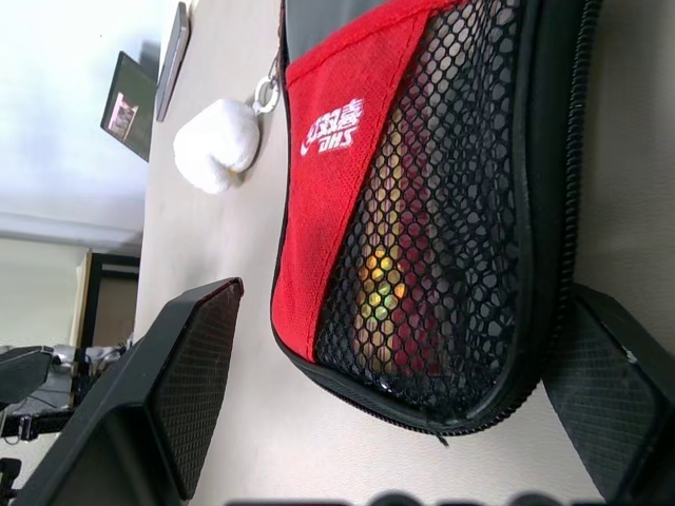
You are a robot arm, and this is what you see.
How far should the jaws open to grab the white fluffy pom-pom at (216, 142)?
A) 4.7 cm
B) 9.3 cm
A
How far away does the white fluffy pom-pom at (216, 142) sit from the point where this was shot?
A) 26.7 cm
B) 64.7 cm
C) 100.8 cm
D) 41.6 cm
A
